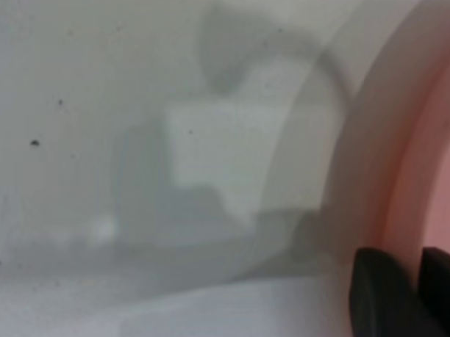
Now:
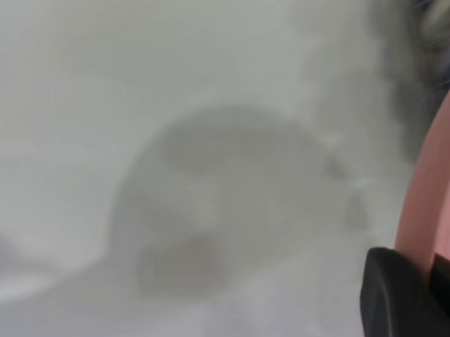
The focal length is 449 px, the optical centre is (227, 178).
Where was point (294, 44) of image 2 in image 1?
out of view
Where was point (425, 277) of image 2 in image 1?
on the gripper
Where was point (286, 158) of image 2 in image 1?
out of view
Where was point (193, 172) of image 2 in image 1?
out of view
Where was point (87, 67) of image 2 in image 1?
out of view
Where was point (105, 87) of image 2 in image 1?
out of view
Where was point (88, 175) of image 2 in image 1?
out of view
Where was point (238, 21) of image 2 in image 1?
out of view
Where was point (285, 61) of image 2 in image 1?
out of view
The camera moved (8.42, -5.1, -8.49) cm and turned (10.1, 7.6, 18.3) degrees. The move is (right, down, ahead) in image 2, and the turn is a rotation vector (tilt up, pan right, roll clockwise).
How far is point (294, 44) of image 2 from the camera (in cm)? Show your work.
Match in image 1: out of view, so can't triangulate
Depth ≈ 32.8 cm
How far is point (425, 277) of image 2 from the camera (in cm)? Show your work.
Match in image 1: it moves with the camera, so can't triangulate
Depth ≈ 10.8 cm
